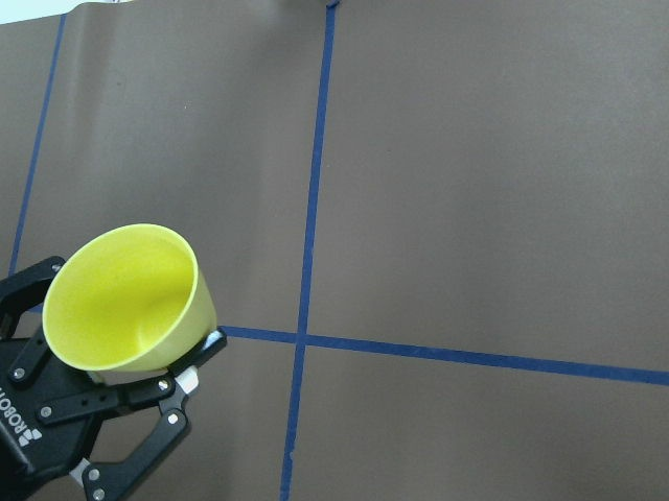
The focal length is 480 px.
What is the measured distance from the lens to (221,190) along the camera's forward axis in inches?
20.36

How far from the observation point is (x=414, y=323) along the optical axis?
424 millimetres

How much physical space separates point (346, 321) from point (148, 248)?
0.216 m

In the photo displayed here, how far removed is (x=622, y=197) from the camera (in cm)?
38.7

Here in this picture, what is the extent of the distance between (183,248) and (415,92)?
0.972 feet

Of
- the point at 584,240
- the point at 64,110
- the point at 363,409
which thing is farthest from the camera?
the point at 64,110

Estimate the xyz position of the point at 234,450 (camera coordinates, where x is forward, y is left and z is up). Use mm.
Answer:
(458, 95, -192)

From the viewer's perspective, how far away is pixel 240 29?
0.548 m

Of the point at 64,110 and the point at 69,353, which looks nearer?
the point at 69,353

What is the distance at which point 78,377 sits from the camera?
0.839 feet

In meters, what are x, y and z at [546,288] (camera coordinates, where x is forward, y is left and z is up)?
(0.394, -0.173, -0.033)

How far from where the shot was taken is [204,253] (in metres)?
0.510

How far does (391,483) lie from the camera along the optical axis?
40.6 centimetres

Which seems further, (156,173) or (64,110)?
(64,110)

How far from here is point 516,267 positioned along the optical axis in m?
0.404

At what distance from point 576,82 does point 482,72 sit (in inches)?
3.17

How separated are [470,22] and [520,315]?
0.912 feet

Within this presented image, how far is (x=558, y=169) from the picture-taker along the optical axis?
40.7 cm

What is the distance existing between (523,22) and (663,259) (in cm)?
24.1

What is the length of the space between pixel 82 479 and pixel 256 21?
48.0 cm

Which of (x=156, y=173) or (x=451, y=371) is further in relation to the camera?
(x=156, y=173)

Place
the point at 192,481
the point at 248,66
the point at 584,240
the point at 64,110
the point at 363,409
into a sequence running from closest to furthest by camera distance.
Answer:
the point at 584,240
the point at 363,409
the point at 192,481
the point at 248,66
the point at 64,110

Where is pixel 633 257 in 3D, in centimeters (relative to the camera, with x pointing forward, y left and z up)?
(37.7, -23.4, -0.7)
